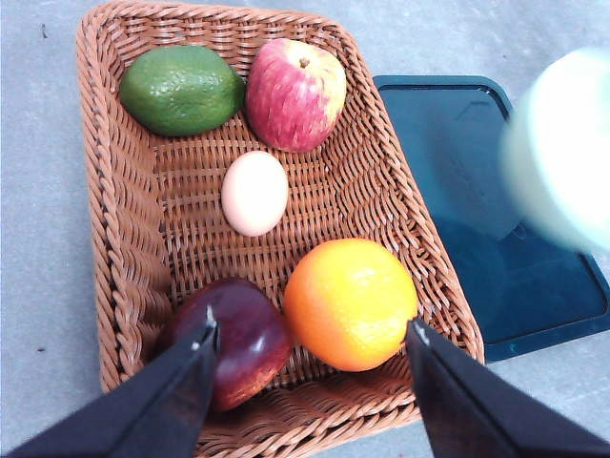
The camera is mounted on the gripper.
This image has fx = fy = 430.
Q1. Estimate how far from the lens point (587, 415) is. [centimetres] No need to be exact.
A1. 32

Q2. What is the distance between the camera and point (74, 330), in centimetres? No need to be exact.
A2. 25

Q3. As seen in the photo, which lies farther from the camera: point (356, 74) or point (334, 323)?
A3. point (356, 74)

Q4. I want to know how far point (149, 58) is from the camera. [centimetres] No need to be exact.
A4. 28

